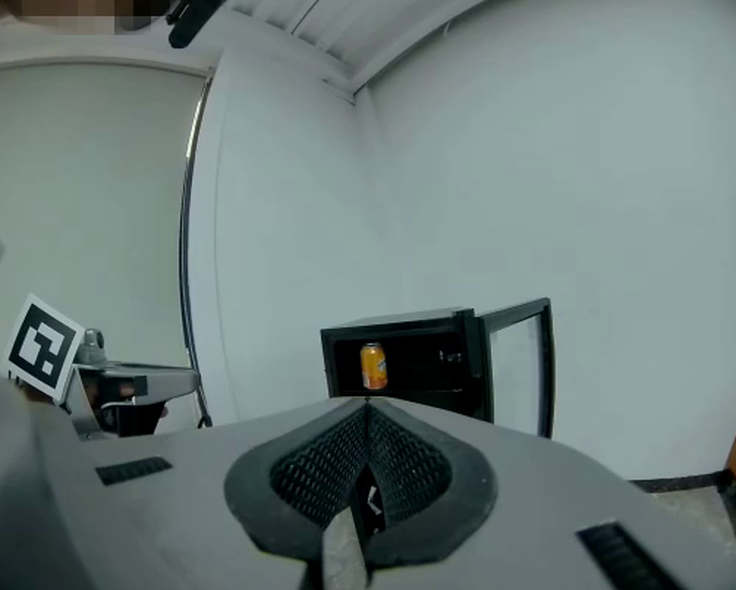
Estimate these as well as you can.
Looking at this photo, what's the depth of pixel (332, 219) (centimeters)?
112.3 centimeters
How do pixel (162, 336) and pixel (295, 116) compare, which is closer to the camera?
pixel (162, 336)
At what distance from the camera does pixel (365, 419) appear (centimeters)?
10.1 centimeters
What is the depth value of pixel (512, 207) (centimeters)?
86.8 centimeters
